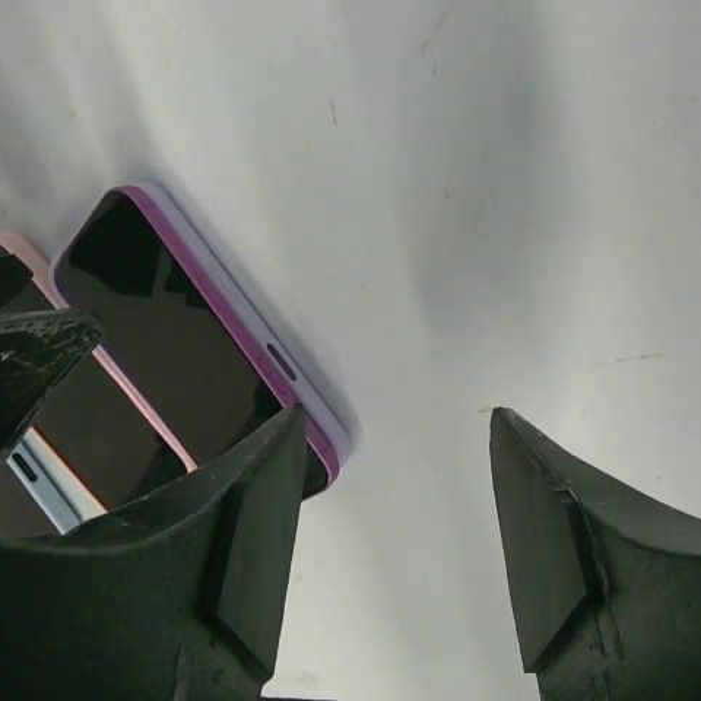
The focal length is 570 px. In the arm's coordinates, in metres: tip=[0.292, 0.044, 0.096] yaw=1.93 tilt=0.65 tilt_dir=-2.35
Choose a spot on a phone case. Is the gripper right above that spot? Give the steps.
Phone case: at (241, 320)
Spot straight below the gripper: (461, 338)
Gap right in the image ≈ -0.092 m
Gap up in the image ≈ 0.002 m
Image right, in the arm's axes = (cos(yaw), sin(yaw)) = (cos(1.93), sin(1.93)) = (-0.352, 0.936)
Image up, in the arm's axes = (-sin(yaw), cos(yaw)) = (-0.936, -0.352)
Move = gap right * image right + gap up * image up = -0.092 * (-0.352, 0.936) + 0.002 * (-0.936, -0.352) = (0.031, -0.087) m
New position = tip + move = (0.292, 0.044) + (0.031, -0.087) = (0.323, -0.043) m
Length of the move = sqrt(0.031^2 + (-0.087)^2) = 0.092 m
Lined up (within 0.02 m)? 0.092 >= 0.02, so no
